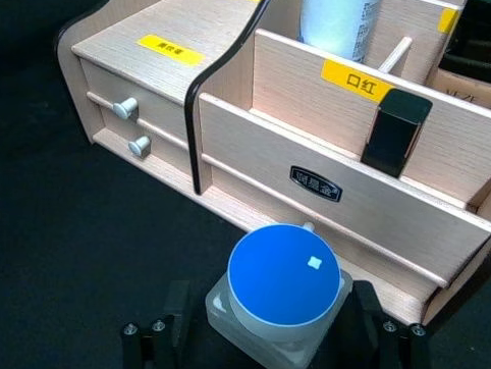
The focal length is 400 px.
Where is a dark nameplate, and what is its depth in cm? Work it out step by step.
Position in the image: (312, 181)
Opposite edges: (290, 171), (340, 196)
Apparent size = √((340 - 290)² + (196 - 171)²) = 56 px
Actual size ≈ 2.9 cm
Depth = focal length · actual size / apparent size = 400 · 2.9 / 56 = 20.7 cm
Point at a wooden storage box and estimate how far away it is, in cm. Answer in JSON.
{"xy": [278, 90], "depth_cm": 26.3}
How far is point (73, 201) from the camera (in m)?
0.28
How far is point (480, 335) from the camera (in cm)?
22.5
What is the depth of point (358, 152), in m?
0.26
